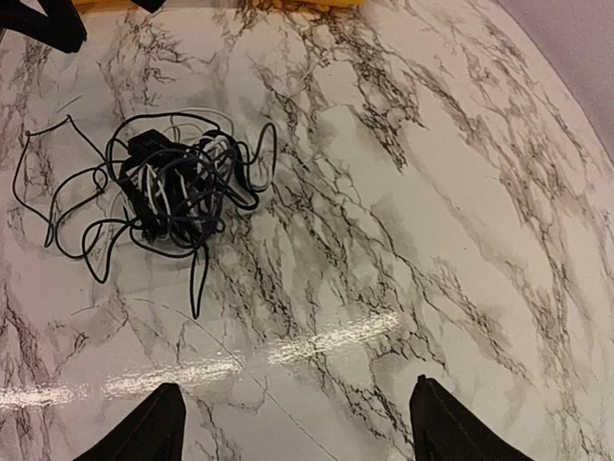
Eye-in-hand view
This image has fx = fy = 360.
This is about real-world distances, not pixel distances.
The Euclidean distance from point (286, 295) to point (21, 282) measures 8 inches.
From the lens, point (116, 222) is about 9 inches away.
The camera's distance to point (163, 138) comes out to 8 inches.
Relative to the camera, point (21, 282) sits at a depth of 8 inches.
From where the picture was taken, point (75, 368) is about 7 inches away.
